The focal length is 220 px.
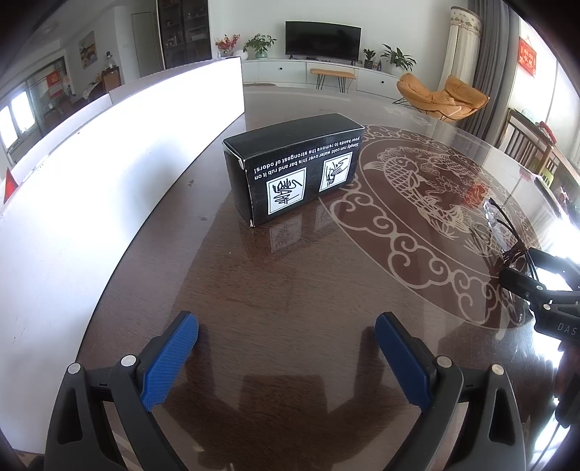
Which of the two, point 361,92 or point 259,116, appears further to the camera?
point 361,92

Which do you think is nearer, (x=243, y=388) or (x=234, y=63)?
(x=243, y=388)

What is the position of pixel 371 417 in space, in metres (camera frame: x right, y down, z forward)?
(0.048, 0.091, 0.090)

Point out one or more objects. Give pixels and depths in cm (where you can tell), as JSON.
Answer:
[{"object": "long white panel", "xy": [90, 174]}, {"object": "black rectangular cardboard box", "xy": [295, 167], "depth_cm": 14.3}]

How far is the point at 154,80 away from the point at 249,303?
19.0 cm

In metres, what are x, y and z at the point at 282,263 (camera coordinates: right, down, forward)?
(-0.001, 0.008, 0.150)

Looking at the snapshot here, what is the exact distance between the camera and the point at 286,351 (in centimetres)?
11.6

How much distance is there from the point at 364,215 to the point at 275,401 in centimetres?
15.3

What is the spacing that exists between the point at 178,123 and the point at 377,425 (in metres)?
0.285

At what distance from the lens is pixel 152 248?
15.7 cm

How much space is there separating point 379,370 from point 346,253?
8.3 centimetres

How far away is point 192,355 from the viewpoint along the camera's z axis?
112 millimetres

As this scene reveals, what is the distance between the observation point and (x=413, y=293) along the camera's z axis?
0.135 meters

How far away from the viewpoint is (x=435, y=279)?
141mm

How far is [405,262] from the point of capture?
150 mm

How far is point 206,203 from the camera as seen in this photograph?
0.611 feet

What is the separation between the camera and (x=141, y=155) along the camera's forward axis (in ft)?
0.470

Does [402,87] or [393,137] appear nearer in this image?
[393,137]
